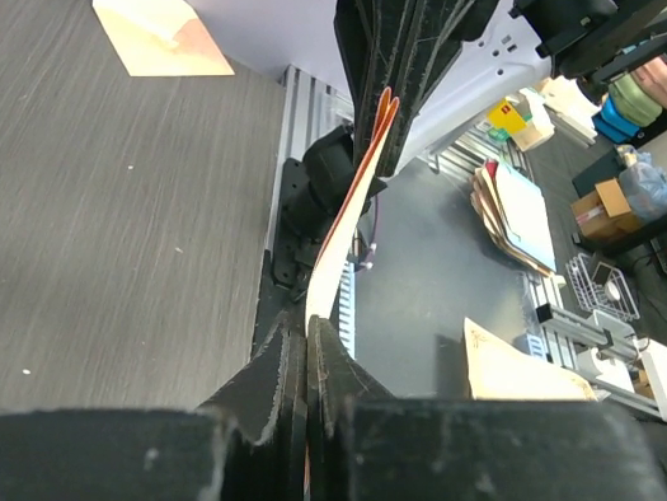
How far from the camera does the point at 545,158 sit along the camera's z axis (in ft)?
11.645

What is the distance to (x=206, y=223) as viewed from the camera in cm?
55.7

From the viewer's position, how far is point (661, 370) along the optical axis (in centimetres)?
90.5

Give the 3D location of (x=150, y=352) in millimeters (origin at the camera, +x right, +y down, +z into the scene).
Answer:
(-168, 94, 448)

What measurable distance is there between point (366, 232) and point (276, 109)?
223mm

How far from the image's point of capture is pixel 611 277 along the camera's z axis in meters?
3.075

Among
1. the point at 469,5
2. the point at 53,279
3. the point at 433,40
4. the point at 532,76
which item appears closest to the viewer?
the point at 433,40

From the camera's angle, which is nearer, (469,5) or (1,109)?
(469,5)

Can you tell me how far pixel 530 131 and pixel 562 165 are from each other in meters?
2.879

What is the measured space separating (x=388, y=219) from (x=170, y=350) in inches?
15.63

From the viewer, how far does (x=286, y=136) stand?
2.340 feet

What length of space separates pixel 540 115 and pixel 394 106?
1.057 m

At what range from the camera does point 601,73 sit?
131.0 centimetres

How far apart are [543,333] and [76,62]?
78.2 cm

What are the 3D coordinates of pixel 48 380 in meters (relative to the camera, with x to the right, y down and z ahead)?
(-0.230, 0.105, 0.389)

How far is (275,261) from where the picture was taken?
57.8cm

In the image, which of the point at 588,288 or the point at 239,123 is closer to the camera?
the point at 239,123

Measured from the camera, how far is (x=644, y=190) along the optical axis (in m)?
3.004

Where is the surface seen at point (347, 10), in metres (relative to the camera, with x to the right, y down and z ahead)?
(0.005, -0.094, 0.196)

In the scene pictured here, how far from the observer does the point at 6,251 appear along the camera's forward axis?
1.376ft

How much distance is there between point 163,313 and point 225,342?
0.068 meters

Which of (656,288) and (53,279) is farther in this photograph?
(656,288)

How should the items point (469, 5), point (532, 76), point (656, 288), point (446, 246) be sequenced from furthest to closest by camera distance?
1. point (656, 288)
2. point (446, 246)
3. point (532, 76)
4. point (469, 5)
